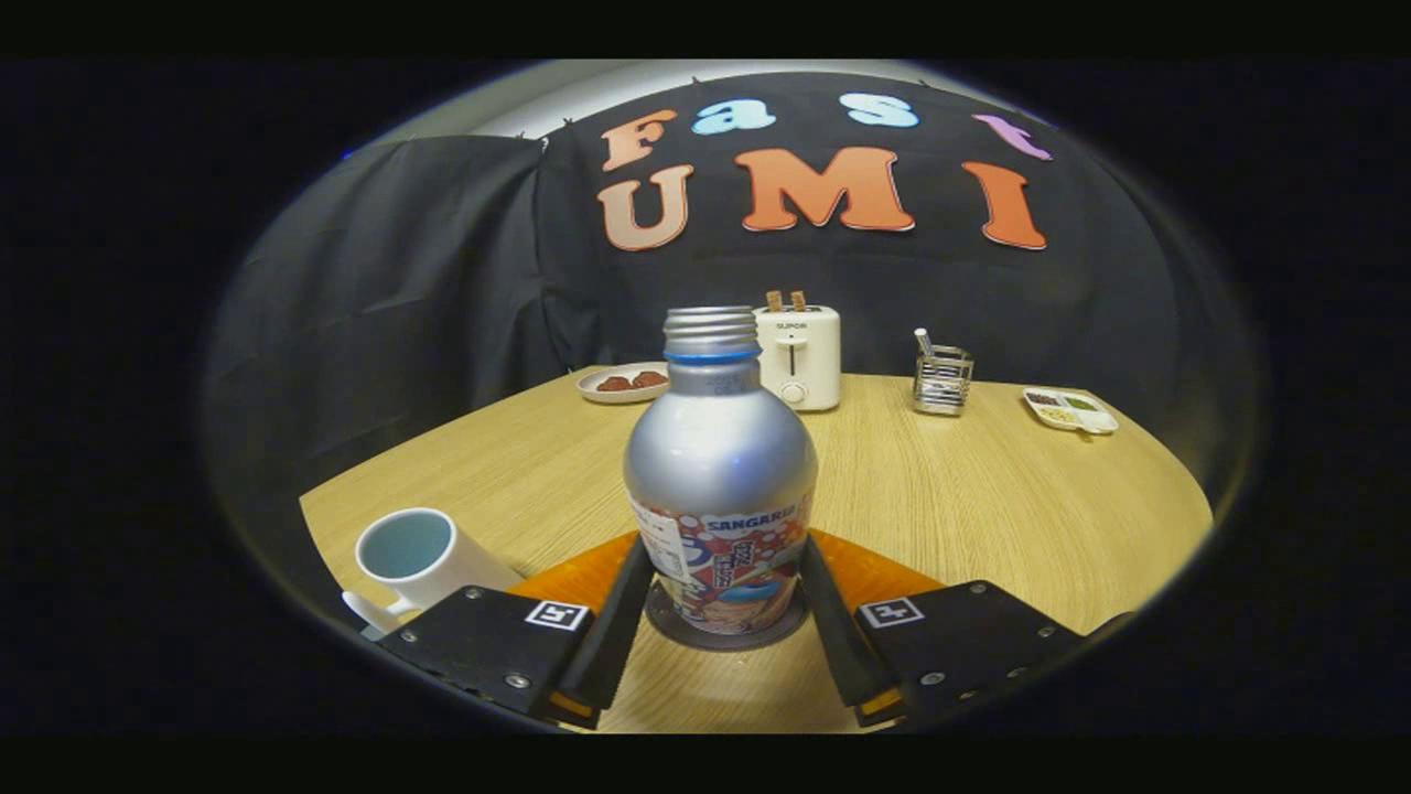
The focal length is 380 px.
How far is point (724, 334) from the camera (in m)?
0.081
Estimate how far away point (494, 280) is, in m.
0.856
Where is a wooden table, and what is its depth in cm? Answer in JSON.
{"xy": [992, 496], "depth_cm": 22.1}
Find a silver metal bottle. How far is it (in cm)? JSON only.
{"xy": [719, 463], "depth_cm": 8.0}
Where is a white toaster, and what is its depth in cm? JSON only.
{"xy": [798, 355], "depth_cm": 42.1}
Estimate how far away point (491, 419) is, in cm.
51.5
